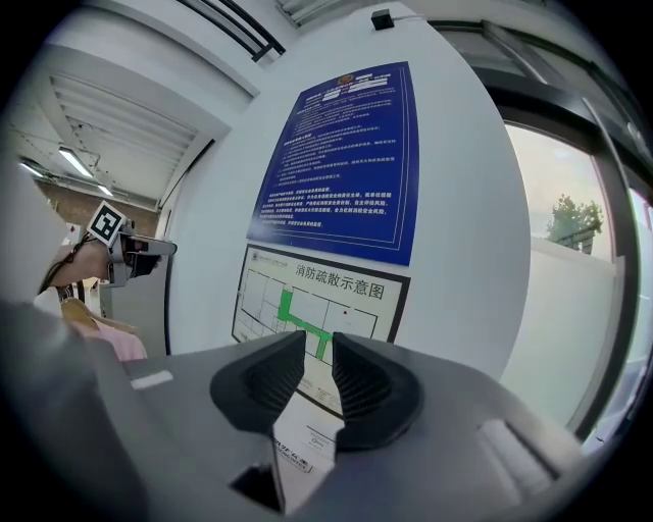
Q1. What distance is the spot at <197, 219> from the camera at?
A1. 59.4 cm

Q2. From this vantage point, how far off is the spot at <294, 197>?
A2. 25.0 cm

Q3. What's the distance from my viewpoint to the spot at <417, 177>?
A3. 15.6 cm

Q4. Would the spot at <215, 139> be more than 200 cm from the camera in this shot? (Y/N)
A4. N

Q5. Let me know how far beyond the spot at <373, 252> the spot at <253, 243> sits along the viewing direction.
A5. 12.0 cm

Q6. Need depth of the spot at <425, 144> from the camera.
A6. 15.3 cm

